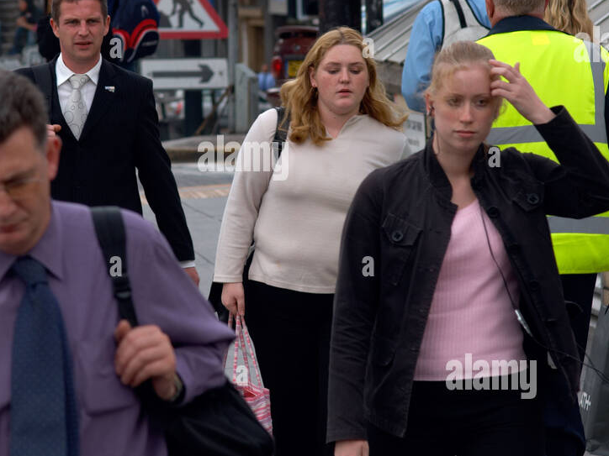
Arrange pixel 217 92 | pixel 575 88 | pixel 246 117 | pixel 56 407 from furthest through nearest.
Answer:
pixel 217 92 > pixel 246 117 > pixel 575 88 > pixel 56 407

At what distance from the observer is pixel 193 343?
5.08 m

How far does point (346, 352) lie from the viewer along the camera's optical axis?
7.10 m

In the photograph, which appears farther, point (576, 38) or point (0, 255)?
point (576, 38)

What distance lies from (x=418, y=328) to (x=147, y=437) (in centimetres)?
195

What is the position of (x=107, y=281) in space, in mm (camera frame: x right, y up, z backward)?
(-337, -92, -4921)

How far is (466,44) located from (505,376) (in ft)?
2.92

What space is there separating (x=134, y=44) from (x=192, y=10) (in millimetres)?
12029

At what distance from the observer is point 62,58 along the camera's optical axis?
10030 mm

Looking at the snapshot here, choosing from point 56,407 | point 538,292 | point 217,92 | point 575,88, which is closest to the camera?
point 56,407

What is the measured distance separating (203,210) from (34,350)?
62.0 feet

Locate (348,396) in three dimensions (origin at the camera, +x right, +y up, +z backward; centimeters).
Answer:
(11, -41, -708)

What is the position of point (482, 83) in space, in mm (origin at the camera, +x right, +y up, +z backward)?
(434, 353, -7042)

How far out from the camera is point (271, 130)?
9.07 metres

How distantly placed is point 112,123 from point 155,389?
498 centimetres

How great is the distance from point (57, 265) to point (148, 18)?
13690mm

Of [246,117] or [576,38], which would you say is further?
[246,117]

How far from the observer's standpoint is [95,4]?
9.94m

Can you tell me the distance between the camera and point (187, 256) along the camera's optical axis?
1050cm

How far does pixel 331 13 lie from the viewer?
14.9 meters

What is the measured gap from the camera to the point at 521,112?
23.6 ft

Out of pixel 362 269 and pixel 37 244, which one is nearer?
pixel 37 244

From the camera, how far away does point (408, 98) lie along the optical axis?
10725 mm
